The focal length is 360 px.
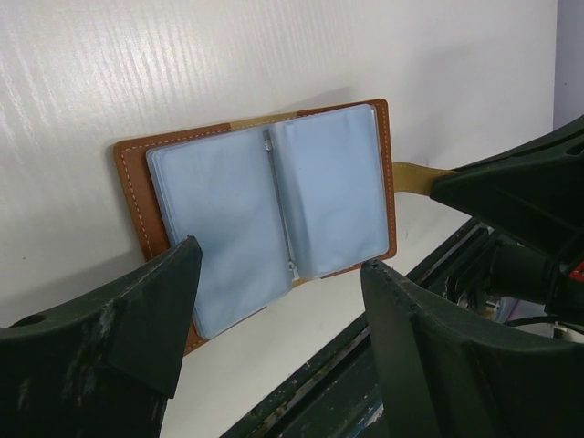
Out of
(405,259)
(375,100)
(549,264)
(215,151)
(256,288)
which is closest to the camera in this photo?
(215,151)

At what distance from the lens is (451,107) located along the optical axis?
33.4cm

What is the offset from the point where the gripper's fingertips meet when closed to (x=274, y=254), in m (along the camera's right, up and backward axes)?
(-0.005, 0.002, -0.049)

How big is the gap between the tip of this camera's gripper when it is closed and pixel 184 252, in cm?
3.9

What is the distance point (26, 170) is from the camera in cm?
12.9

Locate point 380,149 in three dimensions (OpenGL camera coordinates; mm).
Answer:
(53, 45, -217)

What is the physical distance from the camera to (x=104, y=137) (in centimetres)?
14.4

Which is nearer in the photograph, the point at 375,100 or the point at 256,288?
the point at 256,288

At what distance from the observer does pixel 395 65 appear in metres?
0.269

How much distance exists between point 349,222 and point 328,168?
0.113 feet

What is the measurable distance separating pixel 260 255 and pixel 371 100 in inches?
4.55

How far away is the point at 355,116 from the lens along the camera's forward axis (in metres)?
0.204

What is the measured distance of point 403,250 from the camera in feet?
1.018

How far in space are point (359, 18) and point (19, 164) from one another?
0.699ft

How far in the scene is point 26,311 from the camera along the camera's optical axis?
134mm

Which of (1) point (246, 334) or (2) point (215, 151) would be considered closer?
(2) point (215, 151)

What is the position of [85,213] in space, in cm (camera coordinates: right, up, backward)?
(-8.4, 0.4, -14.3)

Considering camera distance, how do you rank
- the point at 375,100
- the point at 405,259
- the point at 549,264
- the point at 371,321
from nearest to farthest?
the point at 371,321 → the point at 375,100 → the point at 405,259 → the point at 549,264

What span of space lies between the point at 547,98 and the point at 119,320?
649mm

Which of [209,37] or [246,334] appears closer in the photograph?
[209,37]

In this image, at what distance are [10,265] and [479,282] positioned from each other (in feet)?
1.416

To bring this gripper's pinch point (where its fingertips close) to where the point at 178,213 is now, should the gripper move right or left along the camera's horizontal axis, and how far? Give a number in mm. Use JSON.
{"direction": "left", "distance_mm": 46}

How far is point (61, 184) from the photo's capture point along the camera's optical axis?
0.448 feet

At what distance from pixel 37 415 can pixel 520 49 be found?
1.811 feet

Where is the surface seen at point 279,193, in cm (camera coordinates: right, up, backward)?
(-0.8, 1.6, -19.9)

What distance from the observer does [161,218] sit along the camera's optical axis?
16.1 cm

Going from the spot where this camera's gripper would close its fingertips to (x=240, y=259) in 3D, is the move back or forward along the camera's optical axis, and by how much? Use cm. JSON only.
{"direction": "forward", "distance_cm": 3.5}
